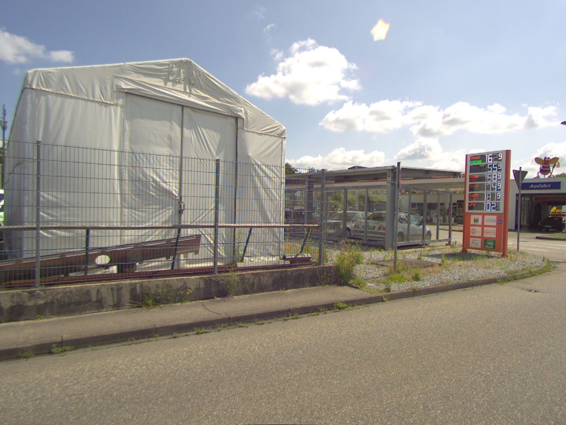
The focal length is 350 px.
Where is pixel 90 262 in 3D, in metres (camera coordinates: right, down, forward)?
(-2.77, 0.69, 4.99)

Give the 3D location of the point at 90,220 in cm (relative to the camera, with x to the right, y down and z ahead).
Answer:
(-307, 12, 552)

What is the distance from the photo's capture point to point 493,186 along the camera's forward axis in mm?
12339

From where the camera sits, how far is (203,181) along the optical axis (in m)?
6.84

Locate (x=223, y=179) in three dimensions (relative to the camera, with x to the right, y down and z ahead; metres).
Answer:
(-1.24, -0.65, 7.21)

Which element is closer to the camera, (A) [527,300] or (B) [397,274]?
(A) [527,300]

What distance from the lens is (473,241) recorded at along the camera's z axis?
1282 centimetres

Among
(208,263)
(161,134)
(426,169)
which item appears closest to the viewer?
(161,134)

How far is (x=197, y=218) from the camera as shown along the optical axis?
678 centimetres

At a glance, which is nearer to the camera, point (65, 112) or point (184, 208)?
point (65, 112)

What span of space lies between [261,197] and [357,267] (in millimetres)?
2626

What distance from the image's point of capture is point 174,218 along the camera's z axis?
21.4ft

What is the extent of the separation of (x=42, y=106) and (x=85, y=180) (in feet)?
3.81

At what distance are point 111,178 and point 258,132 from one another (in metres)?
3.23

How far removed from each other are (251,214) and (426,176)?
981 centimetres

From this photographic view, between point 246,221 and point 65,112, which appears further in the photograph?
point 246,221

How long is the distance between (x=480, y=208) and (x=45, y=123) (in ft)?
42.7

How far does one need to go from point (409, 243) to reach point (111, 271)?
1295cm

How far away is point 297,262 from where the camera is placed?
22.9 feet

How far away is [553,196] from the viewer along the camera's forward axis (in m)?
34.0

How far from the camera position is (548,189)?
2995cm

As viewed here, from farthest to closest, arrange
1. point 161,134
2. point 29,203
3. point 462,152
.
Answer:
1. point 462,152
2. point 161,134
3. point 29,203

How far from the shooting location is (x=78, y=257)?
5160 millimetres
